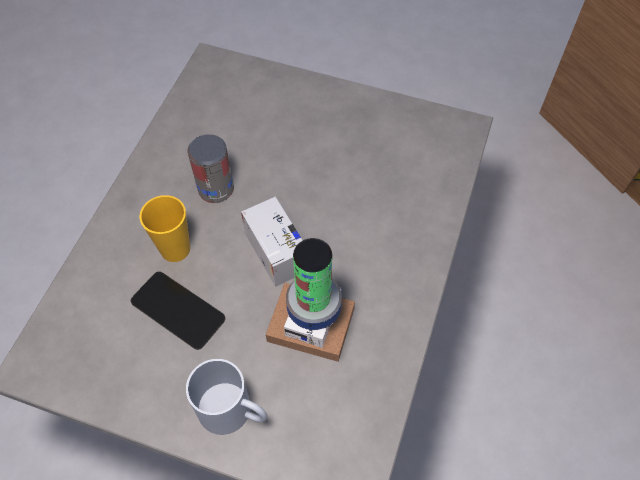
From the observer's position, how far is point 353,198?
1.251m

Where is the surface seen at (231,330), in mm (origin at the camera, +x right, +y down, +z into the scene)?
(-144, 148, 1118)

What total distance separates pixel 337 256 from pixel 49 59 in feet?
5.150

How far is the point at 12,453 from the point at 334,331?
99.2 centimetres

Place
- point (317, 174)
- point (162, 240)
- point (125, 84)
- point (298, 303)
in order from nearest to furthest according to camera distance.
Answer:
1. point (298, 303)
2. point (162, 240)
3. point (317, 174)
4. point (125, 84)

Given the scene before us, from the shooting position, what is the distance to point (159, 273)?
116.3 cm

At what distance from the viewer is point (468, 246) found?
1.912 meters

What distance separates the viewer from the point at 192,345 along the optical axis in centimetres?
109.7

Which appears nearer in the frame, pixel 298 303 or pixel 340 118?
pixel 298 303

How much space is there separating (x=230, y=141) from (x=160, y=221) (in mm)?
245

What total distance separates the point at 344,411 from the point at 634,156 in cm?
127.6

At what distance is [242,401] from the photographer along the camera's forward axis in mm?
968

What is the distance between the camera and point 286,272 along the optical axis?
3.727 feet

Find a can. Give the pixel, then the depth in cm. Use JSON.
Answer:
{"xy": [313, 274], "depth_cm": 91.6}

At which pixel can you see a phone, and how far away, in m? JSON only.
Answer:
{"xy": [178, 310], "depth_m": 1.128}

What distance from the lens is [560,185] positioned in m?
2.018

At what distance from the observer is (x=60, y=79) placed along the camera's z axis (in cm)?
223.8

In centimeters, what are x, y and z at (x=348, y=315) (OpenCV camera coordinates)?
(4.6, 12.1, 109.9)

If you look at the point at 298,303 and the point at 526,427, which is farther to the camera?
the point at 526,427
